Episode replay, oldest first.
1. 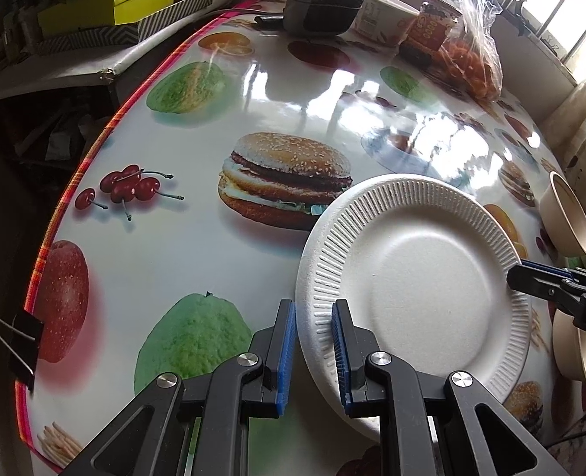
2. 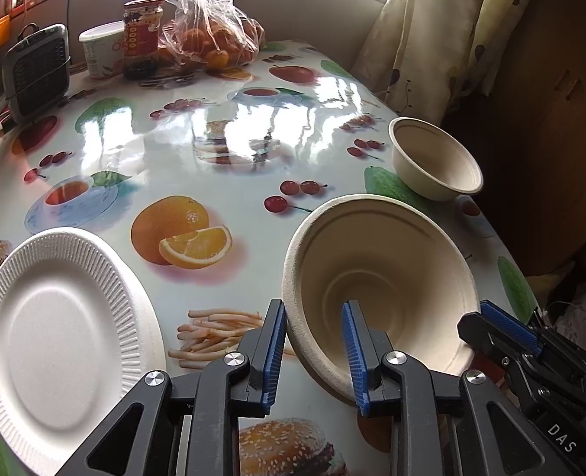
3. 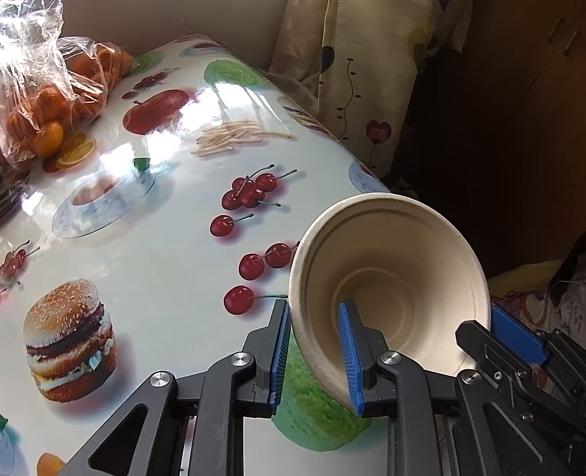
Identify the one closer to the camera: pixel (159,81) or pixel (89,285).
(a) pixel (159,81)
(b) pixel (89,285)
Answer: b
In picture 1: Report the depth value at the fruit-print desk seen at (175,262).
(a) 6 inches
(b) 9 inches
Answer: a
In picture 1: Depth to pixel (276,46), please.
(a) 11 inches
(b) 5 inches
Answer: a
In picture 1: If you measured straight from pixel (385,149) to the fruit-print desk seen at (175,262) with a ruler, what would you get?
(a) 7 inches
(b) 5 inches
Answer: a
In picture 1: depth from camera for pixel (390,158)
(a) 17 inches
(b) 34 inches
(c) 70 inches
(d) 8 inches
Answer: d
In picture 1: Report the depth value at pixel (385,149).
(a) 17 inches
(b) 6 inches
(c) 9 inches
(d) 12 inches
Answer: c
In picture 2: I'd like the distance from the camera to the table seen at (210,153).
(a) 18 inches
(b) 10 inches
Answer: b
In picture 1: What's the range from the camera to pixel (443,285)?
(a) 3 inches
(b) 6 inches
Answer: b
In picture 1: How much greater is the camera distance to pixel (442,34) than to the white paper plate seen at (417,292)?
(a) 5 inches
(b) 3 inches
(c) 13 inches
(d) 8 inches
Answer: a
